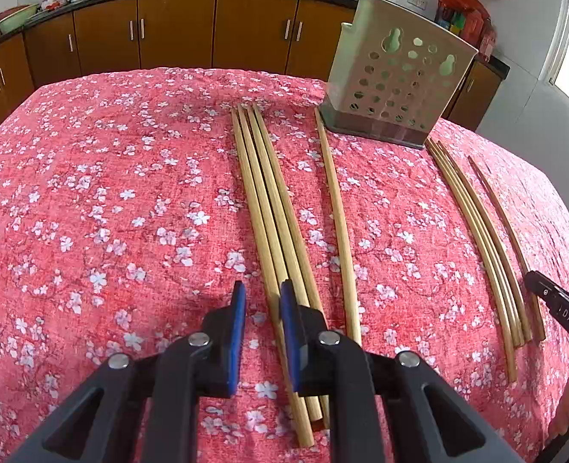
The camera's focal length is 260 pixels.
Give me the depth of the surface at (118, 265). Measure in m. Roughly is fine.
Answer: 0.13 m
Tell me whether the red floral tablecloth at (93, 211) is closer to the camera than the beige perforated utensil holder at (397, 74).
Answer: yes
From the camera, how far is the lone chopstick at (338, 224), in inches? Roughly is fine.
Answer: 7 in
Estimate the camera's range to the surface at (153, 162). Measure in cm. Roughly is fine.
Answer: 18 cm
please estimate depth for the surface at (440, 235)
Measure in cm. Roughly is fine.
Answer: 20 cm
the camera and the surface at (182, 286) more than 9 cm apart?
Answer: yes
